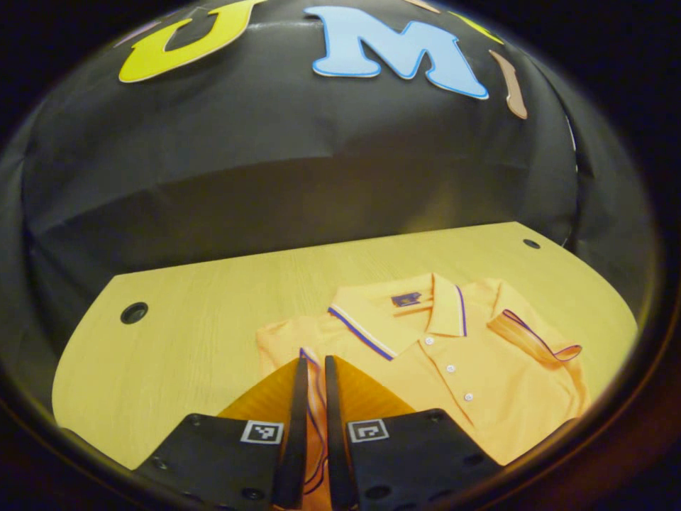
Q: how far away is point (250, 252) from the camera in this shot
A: About 408 mm from the camera.
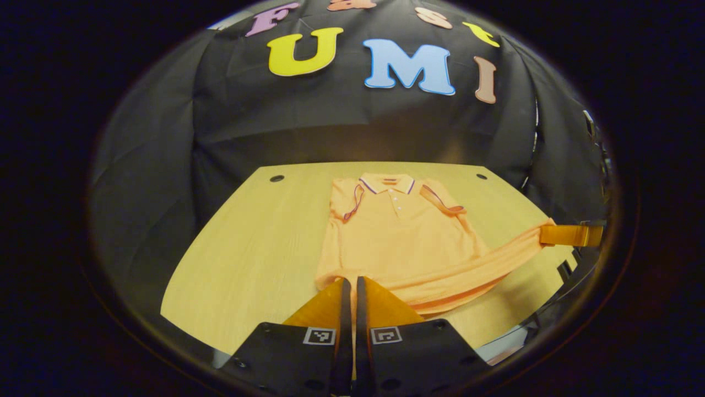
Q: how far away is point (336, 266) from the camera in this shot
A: About 303 mm from the camera.
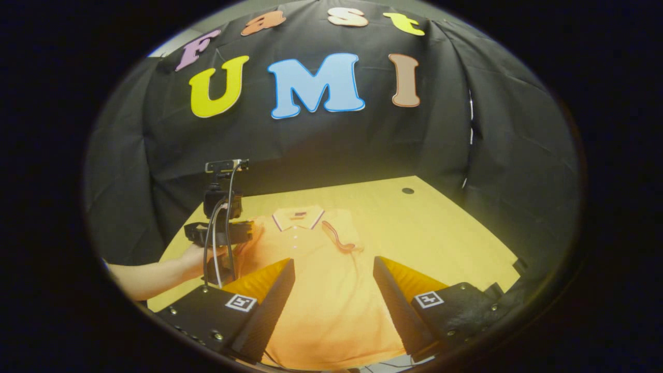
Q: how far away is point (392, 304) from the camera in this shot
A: About 84 mm from the camera.
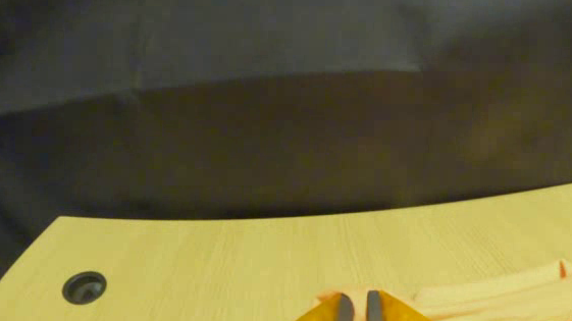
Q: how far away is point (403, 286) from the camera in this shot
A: About 259 mm from the camera.
